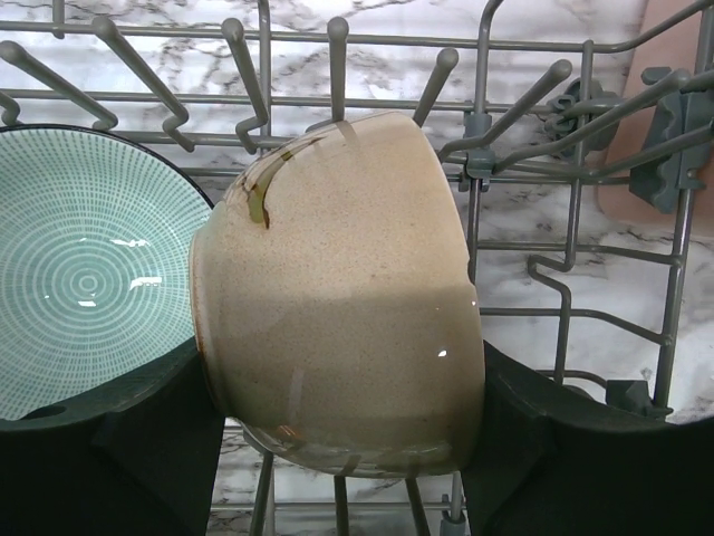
Relative to where the hand is now, is the teal bowl at (100, 217) left or right? -> left
How far in the gripper's pointing direction does the teal bowl at (100, 217) lie beyond the fingertips? -> 1.7 inches
Distance of the beige bowl at (333, 295) from the gripper fingertips? -> 2.1 inches
